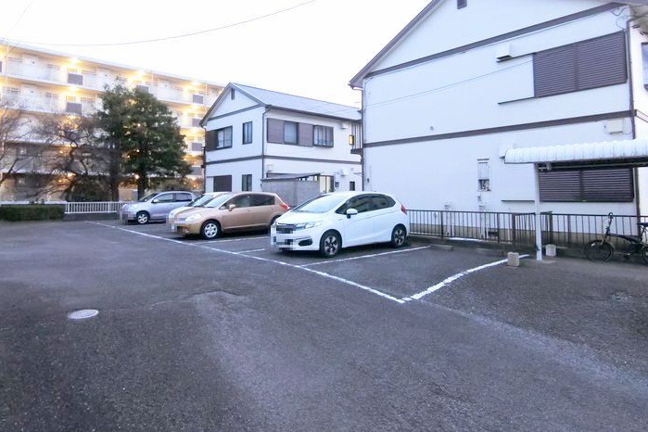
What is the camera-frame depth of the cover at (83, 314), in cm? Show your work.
Edge pixels: (67, 316), (99, 312)
True span parallel to the image plane ≈ 38.9 cm
Span in the image = √((99 - 67)² + (316 - 312)²) = 32 px
Focal length ≈ 410 px
Depth = focal length × true span / span in the image = 410 × 38.9 / 32 = 498.4 cm
